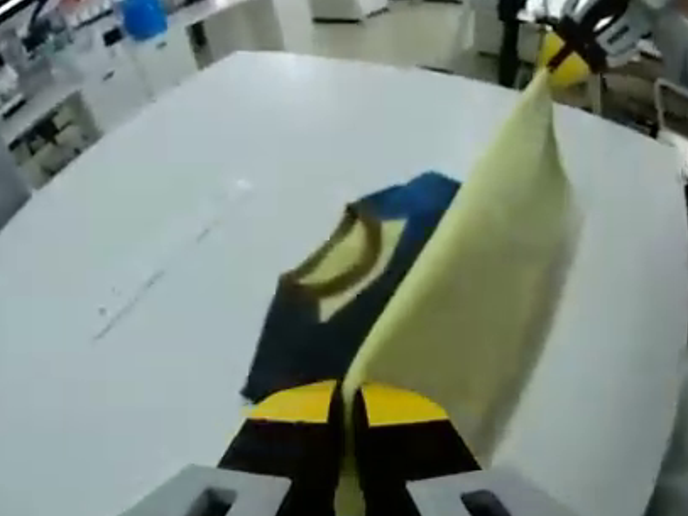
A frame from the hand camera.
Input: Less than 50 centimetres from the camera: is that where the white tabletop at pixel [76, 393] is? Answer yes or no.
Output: yes
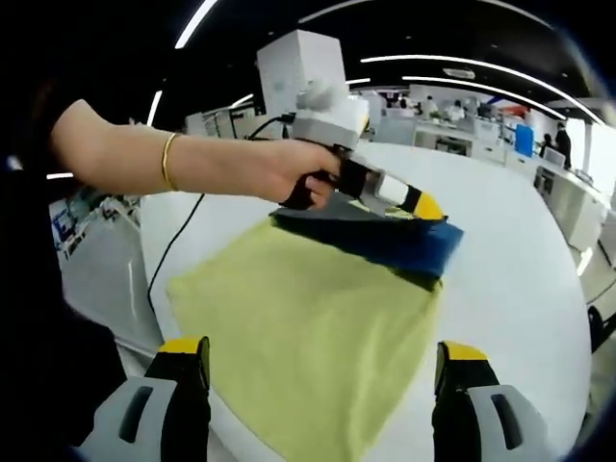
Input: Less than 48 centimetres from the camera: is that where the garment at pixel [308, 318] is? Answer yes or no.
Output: yes
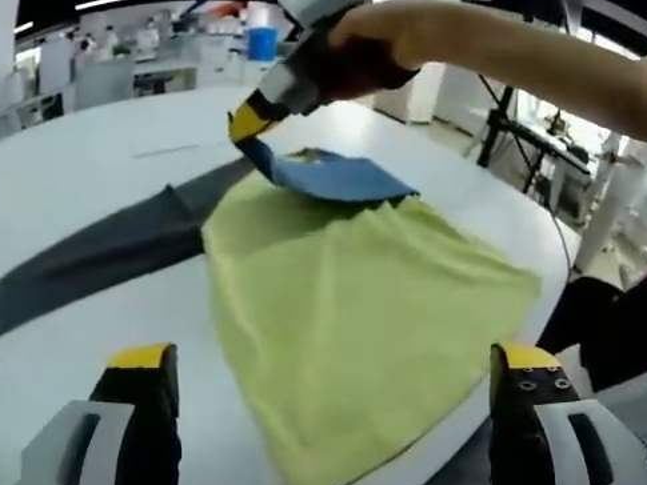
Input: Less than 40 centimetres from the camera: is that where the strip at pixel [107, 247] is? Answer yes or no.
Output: yes
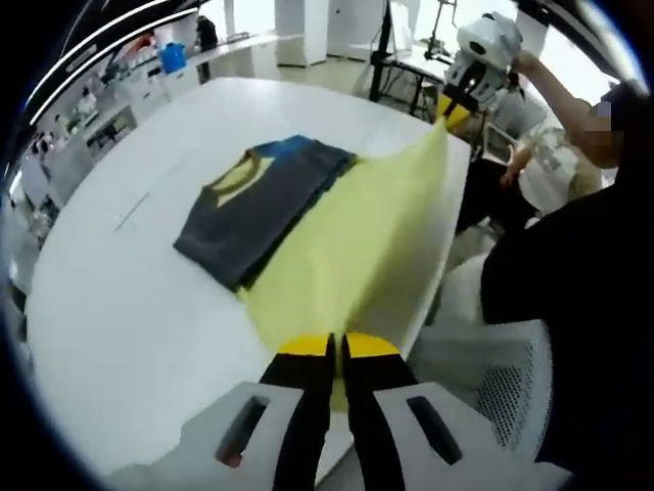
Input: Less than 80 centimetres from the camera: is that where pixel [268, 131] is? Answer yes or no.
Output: yes
